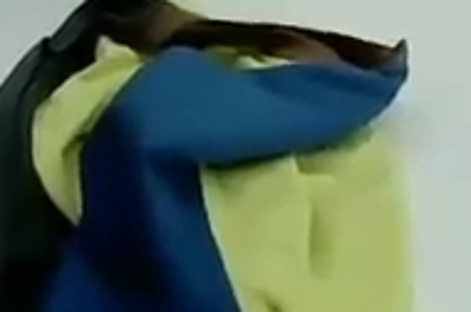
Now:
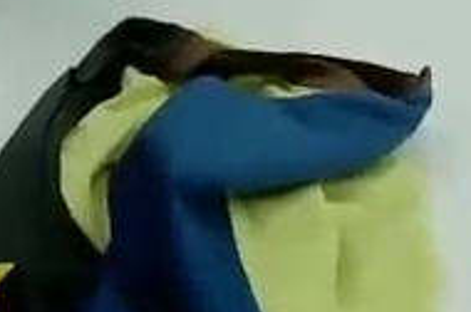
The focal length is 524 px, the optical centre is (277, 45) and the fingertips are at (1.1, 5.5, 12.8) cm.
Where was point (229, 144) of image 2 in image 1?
[202, 115]
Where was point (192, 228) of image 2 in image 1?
[165, 199]
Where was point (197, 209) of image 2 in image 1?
[169, 180]
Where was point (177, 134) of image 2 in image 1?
[149, 105]
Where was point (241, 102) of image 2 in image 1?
[215, 73]
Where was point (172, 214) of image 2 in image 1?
[144, 185]
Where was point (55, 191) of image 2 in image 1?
[28, 162]
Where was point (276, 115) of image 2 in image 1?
[250, 86]
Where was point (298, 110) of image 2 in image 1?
[272, 81]
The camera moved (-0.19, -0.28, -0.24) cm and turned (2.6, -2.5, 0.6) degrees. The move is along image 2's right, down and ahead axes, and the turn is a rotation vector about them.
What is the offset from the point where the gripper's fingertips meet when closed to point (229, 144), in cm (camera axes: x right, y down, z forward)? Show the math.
In image 1: (202, 115)
Lens distortion: small
With the camera's turn undone = (202, 115) rotated by (-2.6, 2.5, -0.6) degrees = (226, 140)
Parallax in y = 140 − 144 = -4 px, too small to triangulate
Depth by eye ≈ 19.7 cm
Right of the camera = (x − centre x) × depth / focal length = (229 − 277) × 19.7 / 524 = -1.8 cm
Down from the camera = (y − centre y) × depth / focal length = (144 − 45) × 19.7 / 524 = 3.7 cm
From the fingertips = (right, down, depth) − fingertips = (-1.8, 3.7, 19.7) − (1.1, 5.5, 12.8) = (-2.9, -1.8, 6.9) cm
Between the fingers? no
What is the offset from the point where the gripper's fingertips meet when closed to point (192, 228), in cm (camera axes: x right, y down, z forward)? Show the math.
In image 1: (165, 199)
Lens distortion: too large to triangulate
Depth by eye ≈ 17.2 cm
Right of the camera ≈ -2.9 cm
Down from the camera ≈ 6.3 cm
From the fingertips = (right, down, depth) − fingertips = (-2.9, 6.3, 17.2) − (1.1, 5.5, 12.8) = (-4.0, 0.8, 4.4) cm
Between the fingers? no
